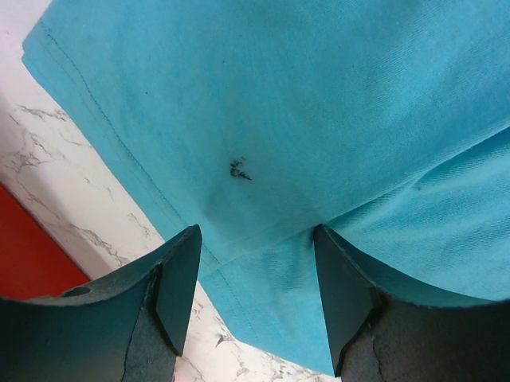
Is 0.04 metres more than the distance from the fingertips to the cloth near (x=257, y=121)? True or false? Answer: false
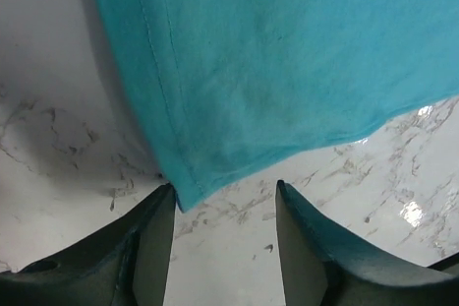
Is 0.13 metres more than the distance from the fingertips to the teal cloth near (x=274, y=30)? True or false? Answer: true
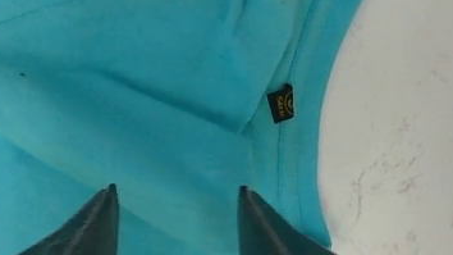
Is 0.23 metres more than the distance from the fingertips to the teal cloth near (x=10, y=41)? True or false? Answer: true
